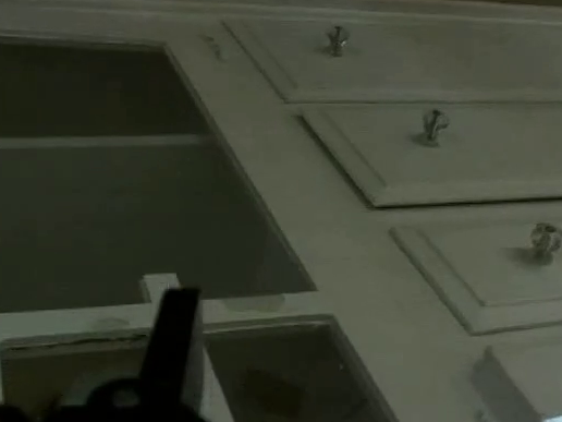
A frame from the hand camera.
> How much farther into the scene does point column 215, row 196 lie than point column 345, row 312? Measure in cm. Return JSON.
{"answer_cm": 11.5}
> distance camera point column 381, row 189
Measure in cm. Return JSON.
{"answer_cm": 69.2}
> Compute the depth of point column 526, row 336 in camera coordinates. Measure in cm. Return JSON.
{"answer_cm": 57.4}
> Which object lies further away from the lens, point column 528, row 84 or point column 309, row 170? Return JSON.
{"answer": "point column 528, row 84"}
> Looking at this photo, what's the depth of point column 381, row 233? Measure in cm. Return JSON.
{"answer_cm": 65.6}
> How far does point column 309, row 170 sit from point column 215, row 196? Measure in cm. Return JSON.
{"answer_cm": 9.5}
